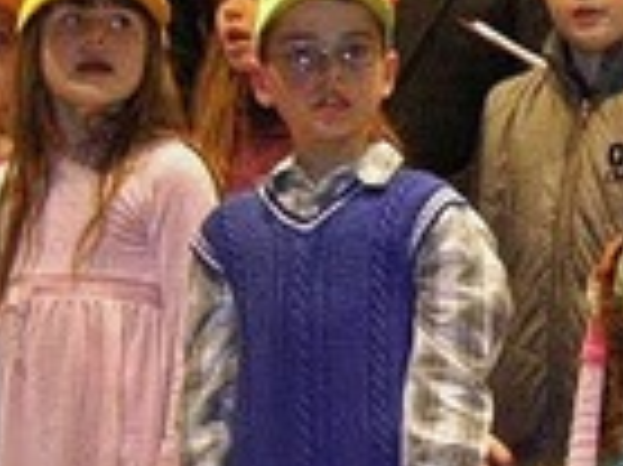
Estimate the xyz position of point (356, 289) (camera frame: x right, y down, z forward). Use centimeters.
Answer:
(6, 7, 619)

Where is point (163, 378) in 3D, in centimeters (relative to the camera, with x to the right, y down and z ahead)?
(-21, 20, 655)

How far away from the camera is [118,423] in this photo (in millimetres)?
6531

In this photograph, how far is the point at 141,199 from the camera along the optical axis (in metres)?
6.58

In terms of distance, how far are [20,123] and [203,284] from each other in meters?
0.48

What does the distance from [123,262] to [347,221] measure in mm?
484

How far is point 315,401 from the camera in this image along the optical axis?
244 inches

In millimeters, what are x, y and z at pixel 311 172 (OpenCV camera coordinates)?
(0, -82, 6305)

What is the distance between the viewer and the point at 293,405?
620 centimetres

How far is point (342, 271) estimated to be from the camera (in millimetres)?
6194

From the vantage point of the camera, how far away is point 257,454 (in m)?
6.21

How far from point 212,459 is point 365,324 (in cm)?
28

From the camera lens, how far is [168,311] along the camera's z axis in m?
6.57

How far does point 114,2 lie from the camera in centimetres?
667

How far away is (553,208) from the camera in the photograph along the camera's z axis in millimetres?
6575

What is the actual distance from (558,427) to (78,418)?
26.3 inches
